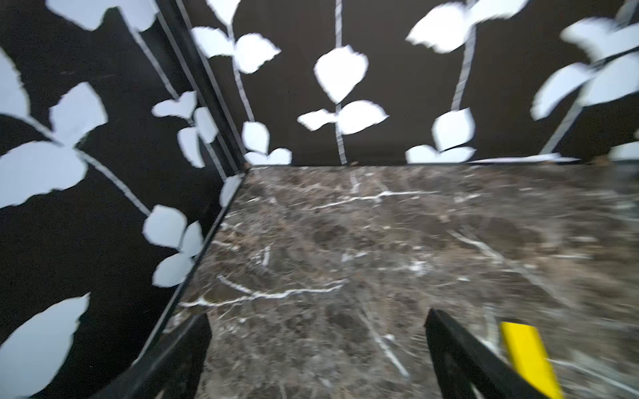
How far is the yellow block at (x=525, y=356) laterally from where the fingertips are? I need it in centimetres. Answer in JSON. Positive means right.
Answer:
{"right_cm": 24.2}
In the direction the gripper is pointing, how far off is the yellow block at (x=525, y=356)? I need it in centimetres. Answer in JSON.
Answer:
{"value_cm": 8.8}
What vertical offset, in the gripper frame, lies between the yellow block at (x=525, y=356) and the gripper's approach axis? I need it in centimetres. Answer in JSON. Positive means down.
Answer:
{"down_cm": 18.3}
